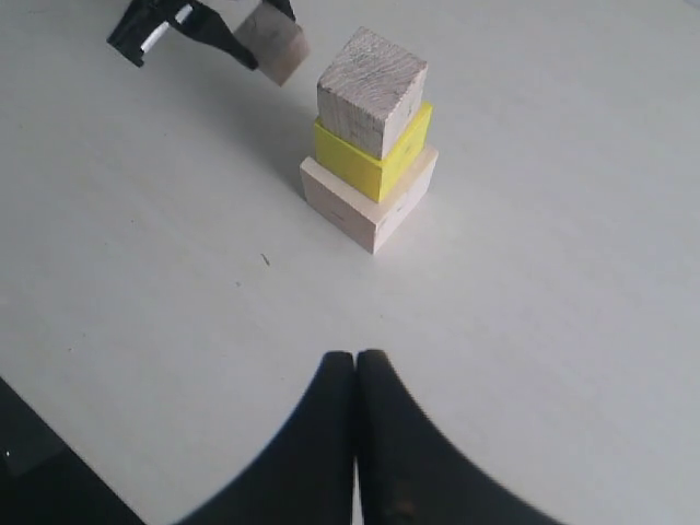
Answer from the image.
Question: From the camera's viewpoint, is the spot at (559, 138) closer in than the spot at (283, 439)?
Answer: nope

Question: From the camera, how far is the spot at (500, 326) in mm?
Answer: 463 millimetres

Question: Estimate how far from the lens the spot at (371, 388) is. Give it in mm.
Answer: 97 millimetres

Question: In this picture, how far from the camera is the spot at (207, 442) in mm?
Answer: 439 millimetres

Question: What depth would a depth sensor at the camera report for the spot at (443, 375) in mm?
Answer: 451 millimetres

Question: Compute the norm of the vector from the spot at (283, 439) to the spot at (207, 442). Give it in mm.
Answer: 396 millimetres

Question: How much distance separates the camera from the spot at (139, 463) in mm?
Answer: 436 millimetres

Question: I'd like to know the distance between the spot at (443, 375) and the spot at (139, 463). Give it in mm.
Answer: 256 millimetres

